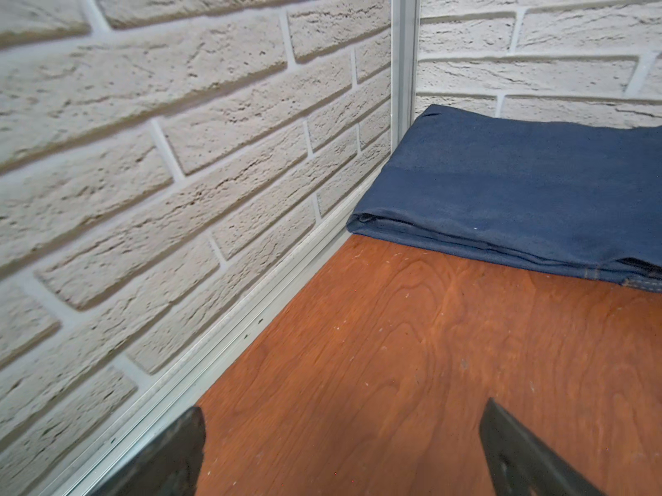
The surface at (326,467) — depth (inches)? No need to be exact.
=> 6
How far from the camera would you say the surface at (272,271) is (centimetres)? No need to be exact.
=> 35
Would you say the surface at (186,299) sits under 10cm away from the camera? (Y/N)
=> N
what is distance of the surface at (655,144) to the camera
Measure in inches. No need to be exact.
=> 11
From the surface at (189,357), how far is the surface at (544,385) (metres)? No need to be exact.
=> 0.29
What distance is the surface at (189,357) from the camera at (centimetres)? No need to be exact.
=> 27
